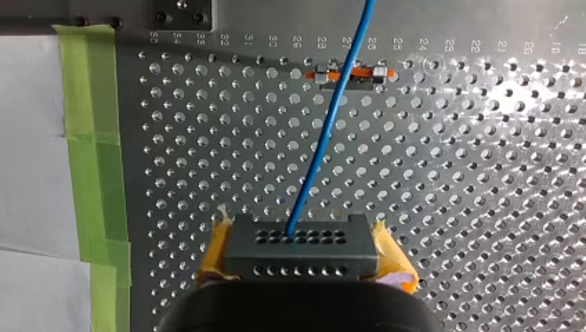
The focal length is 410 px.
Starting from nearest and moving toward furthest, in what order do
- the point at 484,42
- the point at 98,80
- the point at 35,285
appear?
1. the point at 484,42
2. the point at 98,80
3. the point at 35,285

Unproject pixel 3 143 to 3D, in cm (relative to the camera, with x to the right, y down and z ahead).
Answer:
(-26.9, -3.2, 38.5)

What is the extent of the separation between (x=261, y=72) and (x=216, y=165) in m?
0.09

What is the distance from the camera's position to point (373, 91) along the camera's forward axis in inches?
13.41

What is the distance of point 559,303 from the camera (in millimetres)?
371

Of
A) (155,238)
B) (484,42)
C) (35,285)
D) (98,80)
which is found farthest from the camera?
(35,285)

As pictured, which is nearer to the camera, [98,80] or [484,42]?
[484,42]

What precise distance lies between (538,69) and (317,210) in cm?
21.0

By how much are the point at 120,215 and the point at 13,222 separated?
112 mm

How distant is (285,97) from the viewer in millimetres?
349

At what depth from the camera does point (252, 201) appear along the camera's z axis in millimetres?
373

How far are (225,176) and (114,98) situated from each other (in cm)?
11.7

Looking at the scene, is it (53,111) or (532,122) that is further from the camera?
(53,111)

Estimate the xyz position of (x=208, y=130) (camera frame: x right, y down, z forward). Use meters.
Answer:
(-0.076, -0.041, 0.362)

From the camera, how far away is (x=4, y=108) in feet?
1.24

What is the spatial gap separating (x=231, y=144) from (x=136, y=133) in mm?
85

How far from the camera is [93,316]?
41.8cm

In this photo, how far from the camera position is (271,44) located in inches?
13.38

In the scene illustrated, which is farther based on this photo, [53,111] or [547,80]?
[53,111]

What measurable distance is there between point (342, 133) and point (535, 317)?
242 millimetres

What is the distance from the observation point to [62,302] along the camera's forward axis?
421mm

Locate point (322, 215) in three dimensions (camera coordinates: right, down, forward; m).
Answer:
(0.025, 0.033, 0.371)

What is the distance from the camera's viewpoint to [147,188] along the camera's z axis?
14.95 inches
